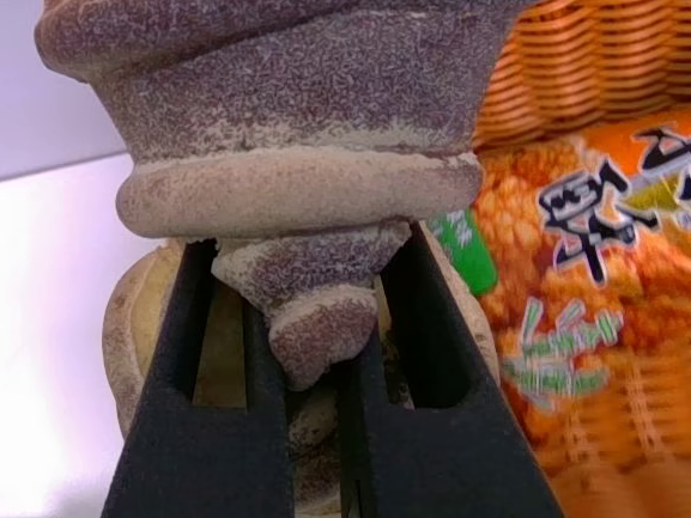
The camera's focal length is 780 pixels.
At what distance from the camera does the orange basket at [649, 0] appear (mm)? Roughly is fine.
258
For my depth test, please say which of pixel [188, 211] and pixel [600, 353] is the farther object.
pixel [600, 353]
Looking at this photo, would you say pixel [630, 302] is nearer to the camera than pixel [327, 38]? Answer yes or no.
No
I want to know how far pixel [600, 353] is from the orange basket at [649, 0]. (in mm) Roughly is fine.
113
